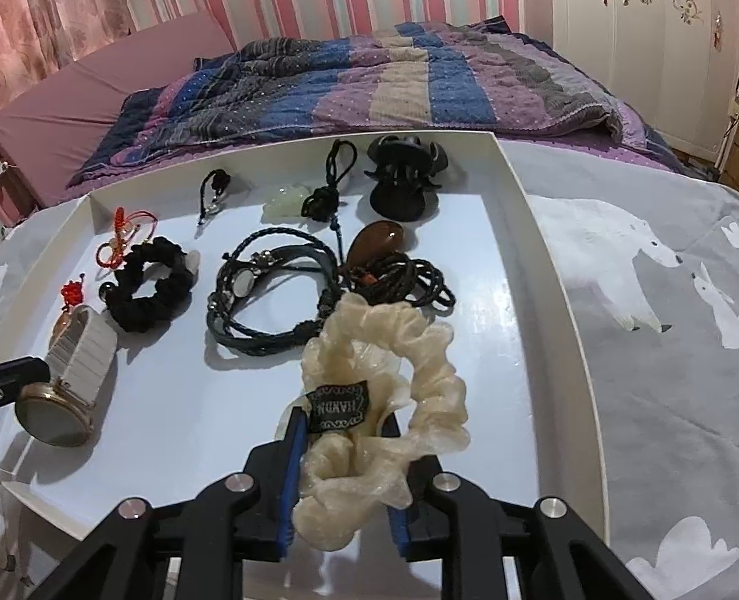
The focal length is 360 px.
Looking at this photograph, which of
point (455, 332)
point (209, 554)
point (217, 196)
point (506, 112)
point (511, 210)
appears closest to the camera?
point (209, 554)

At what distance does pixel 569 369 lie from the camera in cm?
11.0

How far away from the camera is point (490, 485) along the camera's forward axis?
0.11m

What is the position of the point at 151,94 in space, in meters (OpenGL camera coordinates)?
(-0.938, 0.940, -1.181)

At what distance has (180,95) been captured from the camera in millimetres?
1177

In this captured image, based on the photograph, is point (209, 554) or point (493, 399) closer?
point (209, 554)

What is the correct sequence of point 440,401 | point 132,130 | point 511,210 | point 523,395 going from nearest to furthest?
point 440,401, point 523,395, point 511,210, point 132,130

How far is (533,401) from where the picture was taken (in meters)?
0.13

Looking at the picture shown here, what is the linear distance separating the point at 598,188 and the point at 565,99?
0.83 m

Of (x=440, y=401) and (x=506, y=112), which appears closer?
(x=440, y=401)

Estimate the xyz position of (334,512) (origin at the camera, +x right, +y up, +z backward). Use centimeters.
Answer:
(-0.8, -5.1, -7.5)

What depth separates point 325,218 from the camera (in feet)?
0.67

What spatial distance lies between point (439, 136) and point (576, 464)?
0.626ft

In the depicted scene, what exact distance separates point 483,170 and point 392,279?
4.25 inches

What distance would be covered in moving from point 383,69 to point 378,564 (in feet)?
4.49

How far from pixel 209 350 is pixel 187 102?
1.49m

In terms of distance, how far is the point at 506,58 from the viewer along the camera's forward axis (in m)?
1.14

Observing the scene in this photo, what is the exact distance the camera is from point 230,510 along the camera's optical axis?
0.06m

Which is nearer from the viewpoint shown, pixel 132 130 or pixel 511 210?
pixel 511 210

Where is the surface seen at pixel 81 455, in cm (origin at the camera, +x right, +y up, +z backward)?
(-14.4, -7.7, -12.4)

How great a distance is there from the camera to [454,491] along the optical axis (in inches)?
2.87

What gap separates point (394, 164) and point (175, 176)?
16.3cm

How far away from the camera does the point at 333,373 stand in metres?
0.11
